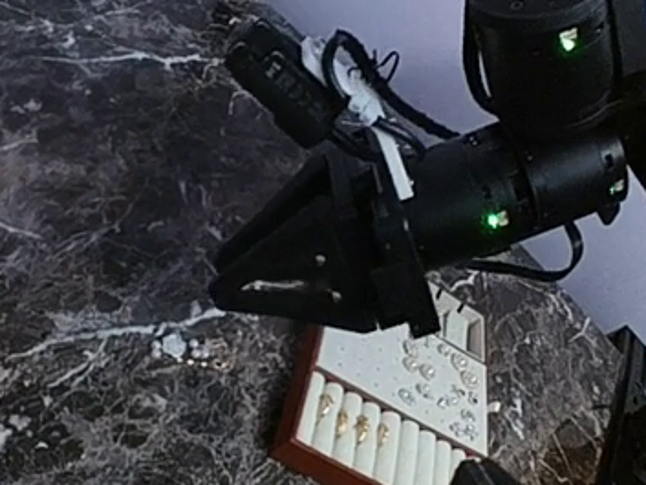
Q1. Is it more than 55 inches from the camera to point [482, 118]? Format: JSON
A1. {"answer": false}

Q2. Is it more than 17 inches from the camera to point [535, 366]? Format: JSON
A2. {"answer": true}

Q3. Is it more than 20 inches from the camera to point [372, 19]? Format: JSON
A3. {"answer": true}

